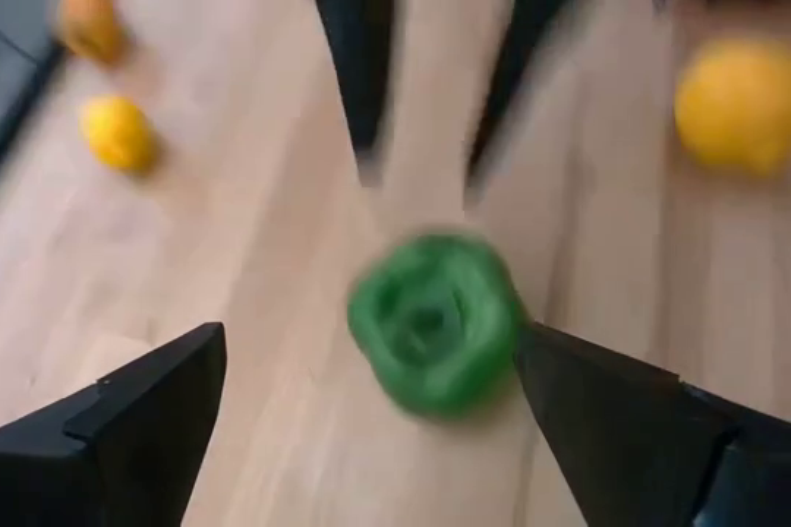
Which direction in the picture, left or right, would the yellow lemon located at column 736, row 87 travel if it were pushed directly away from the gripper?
right
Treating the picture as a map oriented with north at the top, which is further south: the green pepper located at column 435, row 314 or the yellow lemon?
the green pepper
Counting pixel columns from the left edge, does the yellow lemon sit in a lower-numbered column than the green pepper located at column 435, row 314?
no
